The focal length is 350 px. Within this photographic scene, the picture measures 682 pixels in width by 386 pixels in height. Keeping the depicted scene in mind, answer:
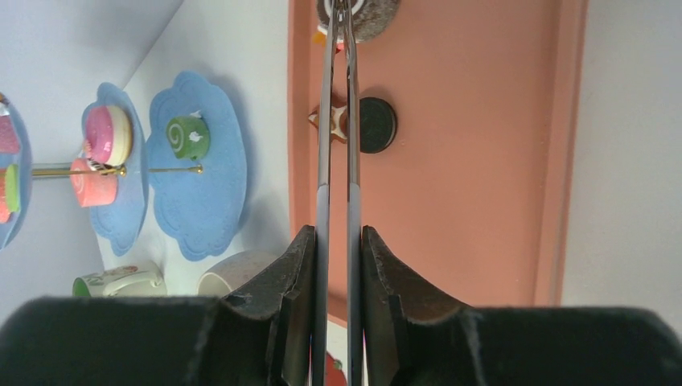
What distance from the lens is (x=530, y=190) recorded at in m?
0.232

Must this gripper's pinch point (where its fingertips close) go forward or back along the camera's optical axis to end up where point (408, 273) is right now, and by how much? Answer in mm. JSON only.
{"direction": "back", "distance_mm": 56}

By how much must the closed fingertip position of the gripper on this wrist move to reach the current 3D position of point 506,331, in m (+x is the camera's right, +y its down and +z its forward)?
(0.017, -0.004, -0.116)

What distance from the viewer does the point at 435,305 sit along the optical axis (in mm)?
71

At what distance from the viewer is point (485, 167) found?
24.9 centimetres

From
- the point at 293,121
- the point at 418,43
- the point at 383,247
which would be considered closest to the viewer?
the point at 383,247

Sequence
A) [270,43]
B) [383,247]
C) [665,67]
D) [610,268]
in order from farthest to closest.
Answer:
[270,43] → [610,268] → [665,67] → [383,247]

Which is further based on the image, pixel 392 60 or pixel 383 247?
pixel 392 60

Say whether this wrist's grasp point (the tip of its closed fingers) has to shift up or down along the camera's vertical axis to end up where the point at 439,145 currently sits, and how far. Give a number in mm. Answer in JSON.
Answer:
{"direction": "up", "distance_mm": 53}

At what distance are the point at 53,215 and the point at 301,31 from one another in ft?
2.690

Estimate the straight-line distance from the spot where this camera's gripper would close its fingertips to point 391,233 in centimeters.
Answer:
16.0

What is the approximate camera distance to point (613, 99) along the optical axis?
0.211 metres

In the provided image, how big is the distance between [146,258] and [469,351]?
2.392ft

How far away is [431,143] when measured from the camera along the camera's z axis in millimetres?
272

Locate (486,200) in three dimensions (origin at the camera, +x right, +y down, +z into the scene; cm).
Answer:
(10.3, 0.5, 25.1)

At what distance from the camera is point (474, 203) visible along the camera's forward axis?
25.7 cm

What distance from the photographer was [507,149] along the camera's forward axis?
0.784 feet

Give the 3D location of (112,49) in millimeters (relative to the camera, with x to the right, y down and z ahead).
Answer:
(-361, -225, 536)

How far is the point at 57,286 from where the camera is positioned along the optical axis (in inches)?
30.07

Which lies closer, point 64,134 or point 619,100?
point 619,100

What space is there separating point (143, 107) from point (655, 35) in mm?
655

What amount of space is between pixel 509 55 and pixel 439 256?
0.155 metres

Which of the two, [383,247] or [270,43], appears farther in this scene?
[270,43]

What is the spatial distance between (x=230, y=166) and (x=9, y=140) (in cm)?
20.9

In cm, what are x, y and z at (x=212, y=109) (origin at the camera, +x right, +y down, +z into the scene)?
(-17.3, -11.0, 45.7)

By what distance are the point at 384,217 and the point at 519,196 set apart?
111 mm

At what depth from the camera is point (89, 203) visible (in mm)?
425
